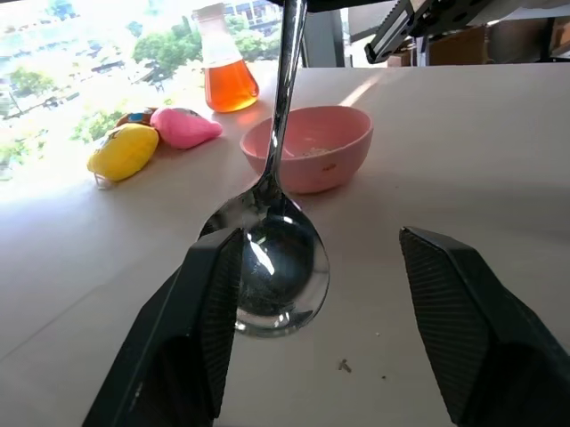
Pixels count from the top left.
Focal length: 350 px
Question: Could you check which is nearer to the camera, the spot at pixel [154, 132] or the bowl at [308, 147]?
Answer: The bowl at [308, 147]

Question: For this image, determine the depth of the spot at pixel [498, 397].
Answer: 6.3 cm

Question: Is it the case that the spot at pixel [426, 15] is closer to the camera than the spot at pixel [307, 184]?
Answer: Yes

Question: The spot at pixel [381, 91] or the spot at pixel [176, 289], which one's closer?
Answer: The spot at pixel [176, 289]

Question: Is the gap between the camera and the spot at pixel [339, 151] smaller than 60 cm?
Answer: Yes

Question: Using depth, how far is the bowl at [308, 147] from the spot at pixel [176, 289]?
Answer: 34.9 cm

